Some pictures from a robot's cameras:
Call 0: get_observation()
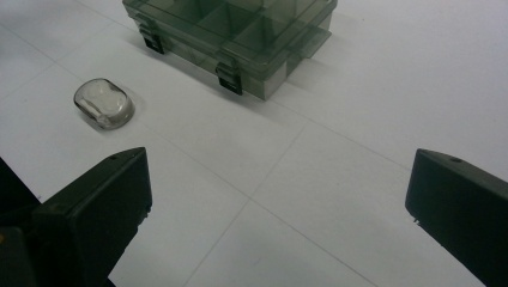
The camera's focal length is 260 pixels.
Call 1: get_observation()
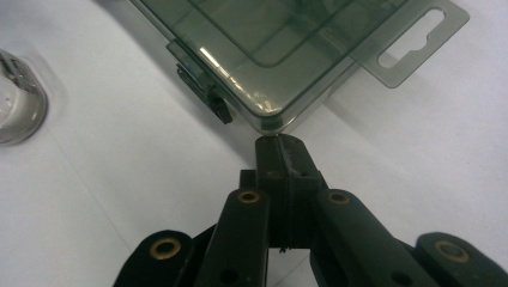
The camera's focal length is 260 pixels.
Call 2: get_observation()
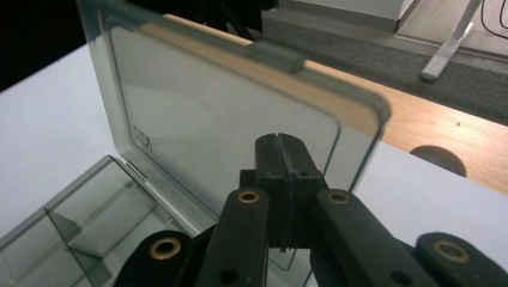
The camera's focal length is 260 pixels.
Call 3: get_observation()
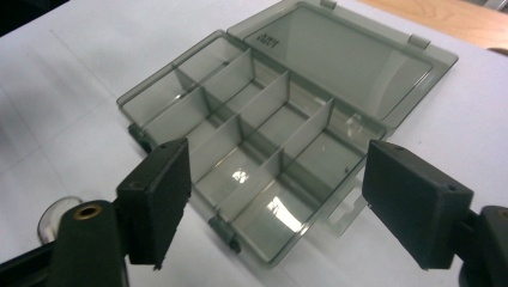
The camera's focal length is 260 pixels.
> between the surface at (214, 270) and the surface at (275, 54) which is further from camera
Probably the surface at (275, 54).
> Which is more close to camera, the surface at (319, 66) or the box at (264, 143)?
The closer one is the box at (264, 143).
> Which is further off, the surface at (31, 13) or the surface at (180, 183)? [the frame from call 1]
It would be the surface at (31, 13).
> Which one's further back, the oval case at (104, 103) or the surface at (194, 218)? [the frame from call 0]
The oval case at (104, 103), by depth.
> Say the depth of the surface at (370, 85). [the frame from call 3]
Estimated at 0.265m.
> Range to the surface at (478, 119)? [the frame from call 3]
I'd say 0.232m.
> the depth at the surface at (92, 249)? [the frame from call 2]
About 0.205m.
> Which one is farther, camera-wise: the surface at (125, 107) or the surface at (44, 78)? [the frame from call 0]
The surface at (44, 78) is deeper.
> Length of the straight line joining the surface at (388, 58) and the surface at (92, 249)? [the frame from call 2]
Just about 1.471m.
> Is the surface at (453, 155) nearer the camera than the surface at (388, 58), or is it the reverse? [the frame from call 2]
That would be the surface at (453, 155).
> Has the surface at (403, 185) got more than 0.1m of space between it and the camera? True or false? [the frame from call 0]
True
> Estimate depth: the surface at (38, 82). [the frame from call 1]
I'd say 0.158m.
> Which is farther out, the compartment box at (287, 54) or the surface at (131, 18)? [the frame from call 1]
That's the surface at (131, 18).
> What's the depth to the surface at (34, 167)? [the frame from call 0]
I'd estimate 0.246m.
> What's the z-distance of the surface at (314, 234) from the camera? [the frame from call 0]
Somewhere near 0.194m.
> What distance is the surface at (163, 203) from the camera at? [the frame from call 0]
Looks like 0.216m.
